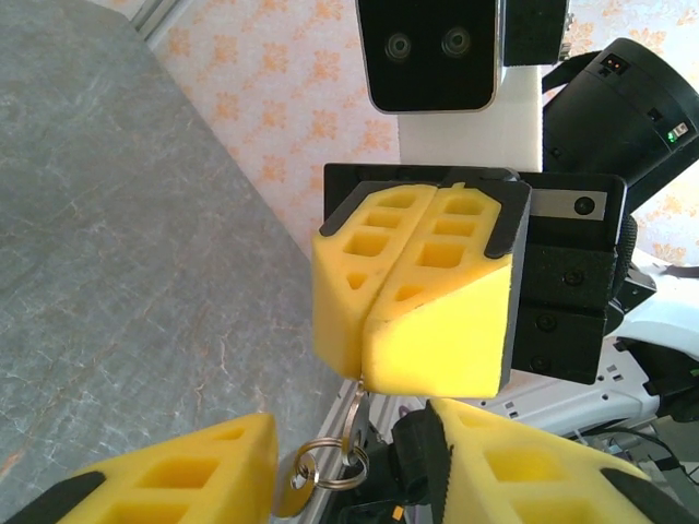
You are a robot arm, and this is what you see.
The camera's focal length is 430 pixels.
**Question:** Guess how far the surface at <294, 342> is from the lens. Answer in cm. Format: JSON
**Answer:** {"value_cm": 59.0}

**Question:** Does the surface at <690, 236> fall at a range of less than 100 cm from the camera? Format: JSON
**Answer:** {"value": true}

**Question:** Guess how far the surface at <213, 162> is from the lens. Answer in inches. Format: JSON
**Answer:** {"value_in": 27.2}

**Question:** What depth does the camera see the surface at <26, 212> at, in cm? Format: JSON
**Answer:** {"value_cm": 37.6}

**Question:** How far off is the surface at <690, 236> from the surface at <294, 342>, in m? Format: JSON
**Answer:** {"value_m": 0.608}

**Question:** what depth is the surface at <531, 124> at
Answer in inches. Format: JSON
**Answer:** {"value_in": 5.4}

